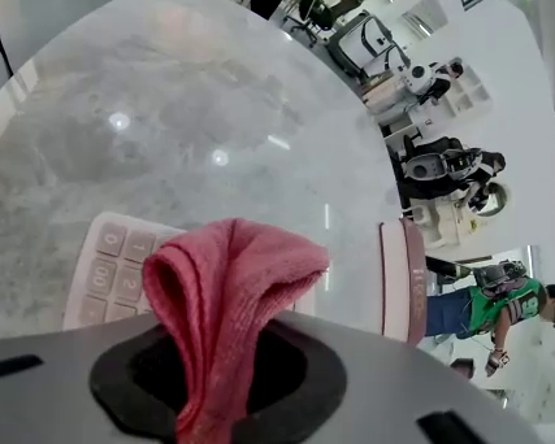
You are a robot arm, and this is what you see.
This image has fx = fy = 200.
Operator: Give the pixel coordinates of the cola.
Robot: no cola visible
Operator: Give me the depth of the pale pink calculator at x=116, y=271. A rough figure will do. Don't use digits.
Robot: eight centimetres
